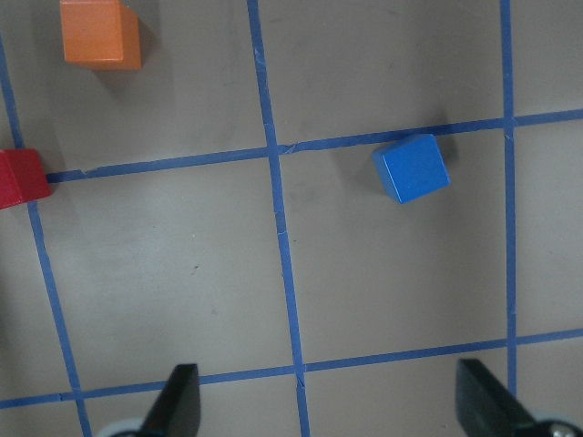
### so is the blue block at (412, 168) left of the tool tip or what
no

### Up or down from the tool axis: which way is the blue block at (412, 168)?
Go up.

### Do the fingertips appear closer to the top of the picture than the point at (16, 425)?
Yes.

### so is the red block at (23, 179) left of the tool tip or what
yes

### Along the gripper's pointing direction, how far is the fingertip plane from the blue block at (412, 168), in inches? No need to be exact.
About 9 inches, forward only.

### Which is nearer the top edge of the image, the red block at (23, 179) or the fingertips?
The red block at (23, 179) is nearer the top of the image than the fingertips.

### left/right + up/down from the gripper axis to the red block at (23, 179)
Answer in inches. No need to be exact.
It's 10 inches left and 3 inches up.

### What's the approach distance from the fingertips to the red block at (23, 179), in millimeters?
That'd be 231 millimeters.

